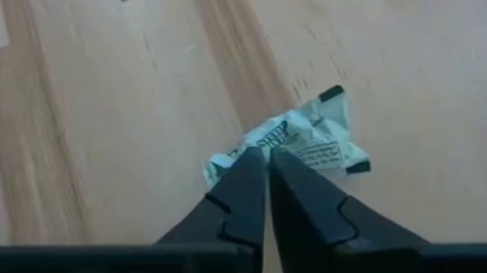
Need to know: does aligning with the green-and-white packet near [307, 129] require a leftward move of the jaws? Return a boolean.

false

